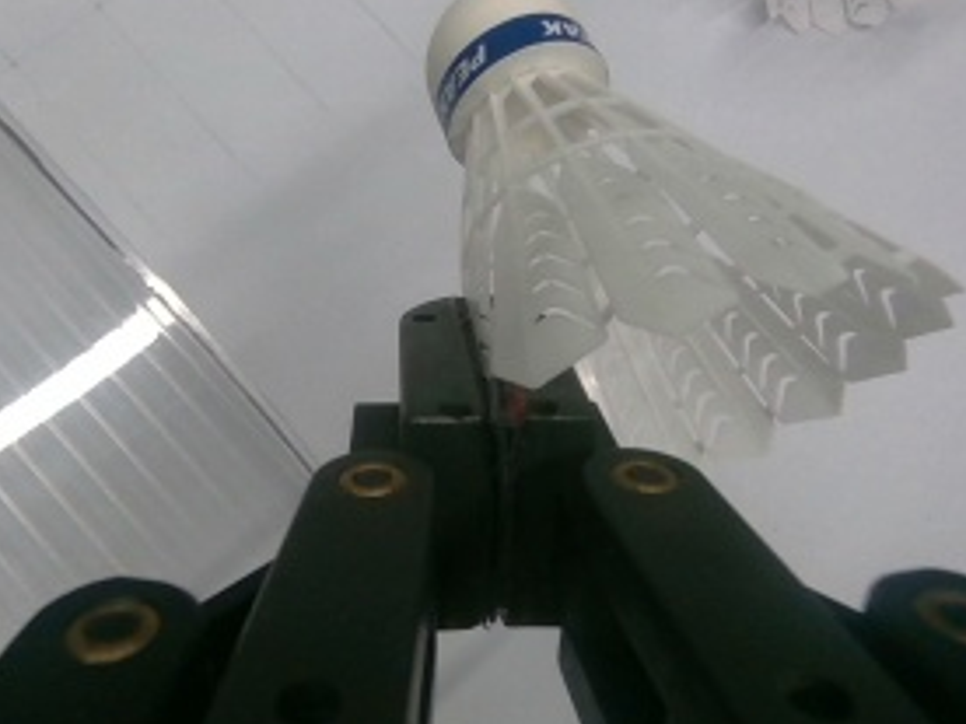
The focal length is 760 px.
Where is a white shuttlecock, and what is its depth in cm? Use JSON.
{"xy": [659, 271], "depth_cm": 8.8}
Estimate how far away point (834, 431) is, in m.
0.220
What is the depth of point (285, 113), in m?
0.223
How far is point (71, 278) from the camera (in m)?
0.210
